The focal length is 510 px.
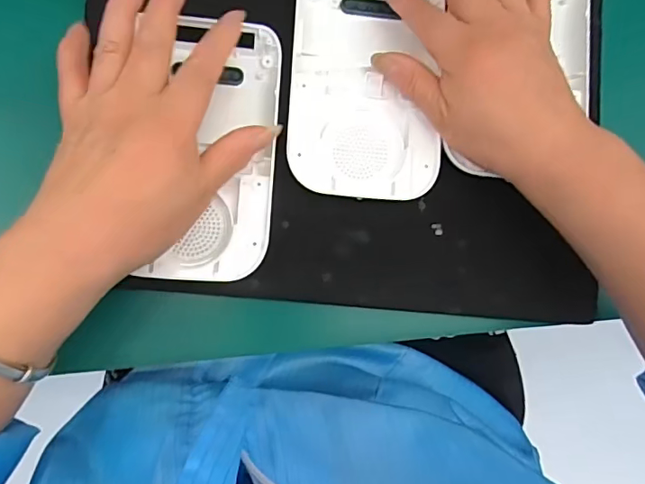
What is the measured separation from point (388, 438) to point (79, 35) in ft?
0.877

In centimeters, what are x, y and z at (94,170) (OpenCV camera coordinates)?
(-11.0, -3.4, 24.0)

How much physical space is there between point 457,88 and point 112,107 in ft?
0.604

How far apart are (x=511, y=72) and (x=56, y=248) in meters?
0.247

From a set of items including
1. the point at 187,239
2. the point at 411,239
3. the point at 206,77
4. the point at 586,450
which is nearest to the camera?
the point at 206,77

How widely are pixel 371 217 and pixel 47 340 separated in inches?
7.73

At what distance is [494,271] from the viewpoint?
33.8cm

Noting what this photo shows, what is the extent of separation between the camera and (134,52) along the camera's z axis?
0.833 ft

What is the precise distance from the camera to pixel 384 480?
0.799 feet

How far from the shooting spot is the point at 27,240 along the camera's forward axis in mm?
229

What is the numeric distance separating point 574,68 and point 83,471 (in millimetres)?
385

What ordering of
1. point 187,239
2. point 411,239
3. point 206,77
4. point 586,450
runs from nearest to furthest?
point 206,77, point 187,239, point 411,239, point 586,450

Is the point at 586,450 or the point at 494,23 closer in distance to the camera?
the point at 494,23

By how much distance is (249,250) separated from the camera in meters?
0.301

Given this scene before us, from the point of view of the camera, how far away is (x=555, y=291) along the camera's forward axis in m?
0.344

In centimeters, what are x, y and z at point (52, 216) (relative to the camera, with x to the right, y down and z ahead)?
(-12.6, -1.2, 23.3)

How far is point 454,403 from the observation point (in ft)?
1.270

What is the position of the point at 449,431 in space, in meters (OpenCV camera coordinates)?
(0.063, 0.094, 0.261)

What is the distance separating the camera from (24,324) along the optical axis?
8.78 inches

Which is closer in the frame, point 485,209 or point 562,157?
point 562,157

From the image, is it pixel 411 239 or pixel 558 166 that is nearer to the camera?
pixel 558 166

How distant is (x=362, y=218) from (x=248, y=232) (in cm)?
7.6

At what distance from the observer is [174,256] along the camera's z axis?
11.78 inches
